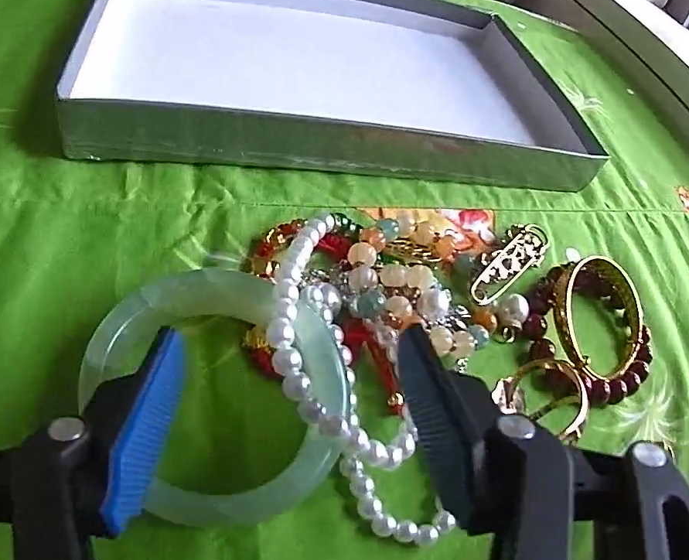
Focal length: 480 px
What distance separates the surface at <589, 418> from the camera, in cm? 18.3
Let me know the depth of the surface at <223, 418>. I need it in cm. 14.1
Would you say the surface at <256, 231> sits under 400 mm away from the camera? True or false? True
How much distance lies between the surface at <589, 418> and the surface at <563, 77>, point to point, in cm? 32.7
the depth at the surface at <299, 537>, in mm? 128
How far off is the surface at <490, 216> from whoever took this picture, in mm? 232
